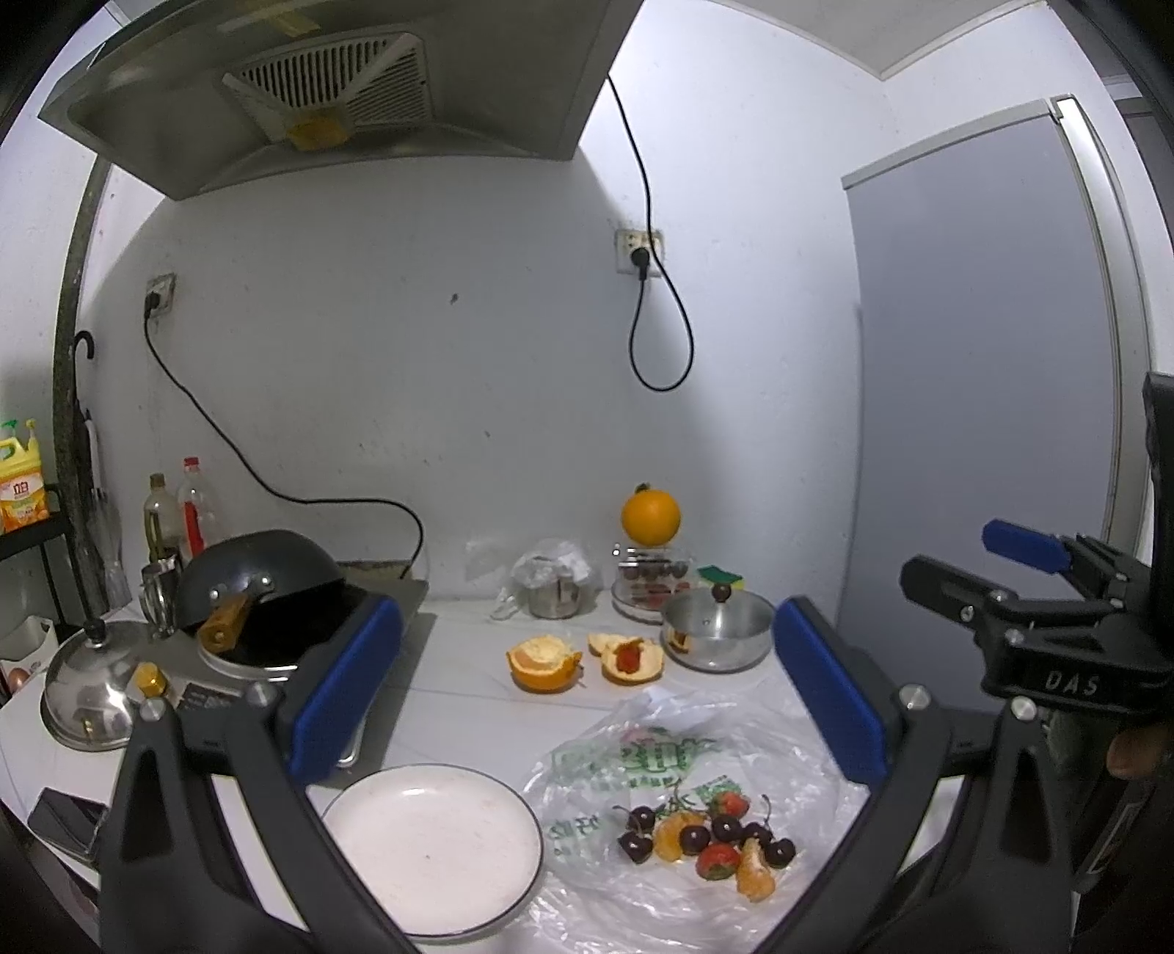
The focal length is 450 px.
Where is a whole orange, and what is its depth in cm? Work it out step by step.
Location: (650, 518)
Opposite edges: (633, 540), (669, 494)
Size in the image = √((669 - 633)² + (540 - 494)²) = 58 px
True size ≈ 9.0 cm
Depth = focal length × true size / size in the image = 450 × 9.0 / 58 = 69.8 cm
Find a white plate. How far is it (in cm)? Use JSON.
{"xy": [446, 846], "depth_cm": 26.0}
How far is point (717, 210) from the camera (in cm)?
78.8
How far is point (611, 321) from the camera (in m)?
0.778
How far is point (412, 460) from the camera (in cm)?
74.0
